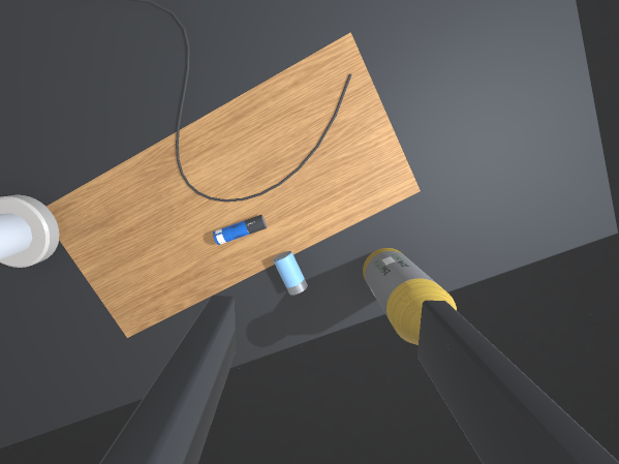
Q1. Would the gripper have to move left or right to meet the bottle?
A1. Right.

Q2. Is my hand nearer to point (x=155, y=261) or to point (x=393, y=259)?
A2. Point (x=393, y=259).

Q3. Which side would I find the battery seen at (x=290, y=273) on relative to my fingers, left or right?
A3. Left.

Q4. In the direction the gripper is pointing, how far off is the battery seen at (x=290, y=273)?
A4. 285 millimeters.

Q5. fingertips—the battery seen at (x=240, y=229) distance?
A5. 302 millimeters.

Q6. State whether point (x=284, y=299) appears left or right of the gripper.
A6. Left.

